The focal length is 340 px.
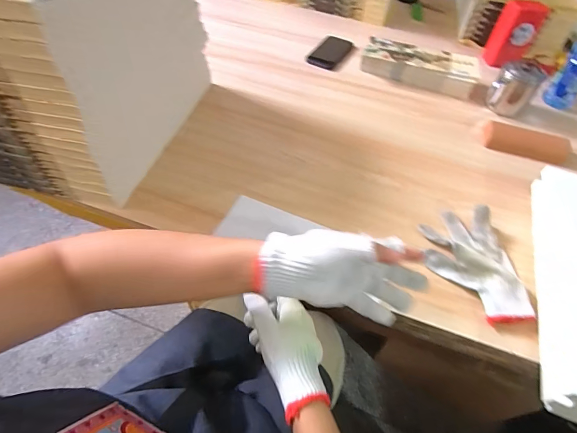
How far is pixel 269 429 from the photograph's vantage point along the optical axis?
497 millimetres

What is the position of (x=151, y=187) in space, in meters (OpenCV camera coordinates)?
(-0.219, -0.048, 0.569)

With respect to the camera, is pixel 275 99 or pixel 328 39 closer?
pixel 275 99

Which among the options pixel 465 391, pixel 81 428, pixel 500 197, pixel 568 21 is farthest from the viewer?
pixel 465 391

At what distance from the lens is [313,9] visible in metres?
1.004

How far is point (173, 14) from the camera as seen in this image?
644 millimetres

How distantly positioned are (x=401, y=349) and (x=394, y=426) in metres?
0.239

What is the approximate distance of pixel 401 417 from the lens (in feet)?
3.536

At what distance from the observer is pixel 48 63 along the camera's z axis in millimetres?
368

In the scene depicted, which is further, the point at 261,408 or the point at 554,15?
the point at 554,15

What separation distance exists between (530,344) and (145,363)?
558mm

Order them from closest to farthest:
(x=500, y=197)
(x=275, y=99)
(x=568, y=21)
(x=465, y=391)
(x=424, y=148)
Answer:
1. (x=500, y=197)
2. (x=424, y=148)
3. (x=275, y=99)
4. (x=568, y=21)
5. (x=465, y=391)

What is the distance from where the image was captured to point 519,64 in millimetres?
687

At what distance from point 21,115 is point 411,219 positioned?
549mm

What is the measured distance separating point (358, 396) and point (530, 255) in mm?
839

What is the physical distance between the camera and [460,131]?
698mm

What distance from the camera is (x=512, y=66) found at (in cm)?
69.8

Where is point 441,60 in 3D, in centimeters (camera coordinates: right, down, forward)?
(35.1, -35.6, 75.4)

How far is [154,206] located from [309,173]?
0.261 m

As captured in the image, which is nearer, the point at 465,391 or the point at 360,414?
the point at 465,391

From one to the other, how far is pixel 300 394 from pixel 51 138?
424mm

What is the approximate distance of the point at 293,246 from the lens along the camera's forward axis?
1.026ft

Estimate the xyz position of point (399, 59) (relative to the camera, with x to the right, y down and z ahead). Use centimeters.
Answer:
(25.3, -35.8, 75.9)
